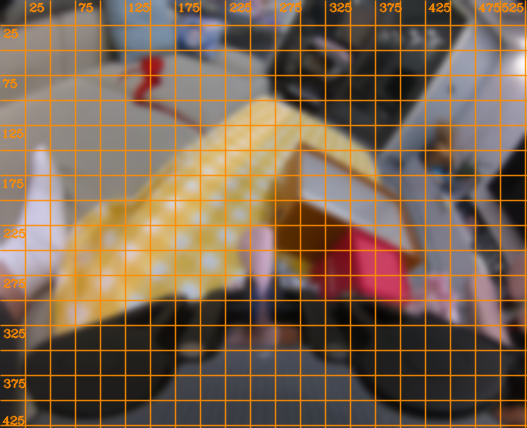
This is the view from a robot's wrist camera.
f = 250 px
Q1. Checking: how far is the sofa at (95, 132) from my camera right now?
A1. 424 millimeters

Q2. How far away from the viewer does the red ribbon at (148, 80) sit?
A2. 638 millimeters

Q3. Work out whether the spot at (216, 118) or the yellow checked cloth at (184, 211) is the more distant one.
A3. the spot at (216, 118)

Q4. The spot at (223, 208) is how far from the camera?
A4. 447 millimeters

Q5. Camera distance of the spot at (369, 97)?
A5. 2473 millimeters

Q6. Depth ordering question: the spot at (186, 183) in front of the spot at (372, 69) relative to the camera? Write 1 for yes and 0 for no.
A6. 1

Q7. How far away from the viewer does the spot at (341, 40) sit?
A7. 2081 millimeters

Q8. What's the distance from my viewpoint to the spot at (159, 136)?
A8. 516 millimeters

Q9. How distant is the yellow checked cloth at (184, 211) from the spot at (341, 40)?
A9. 2756 millimeters

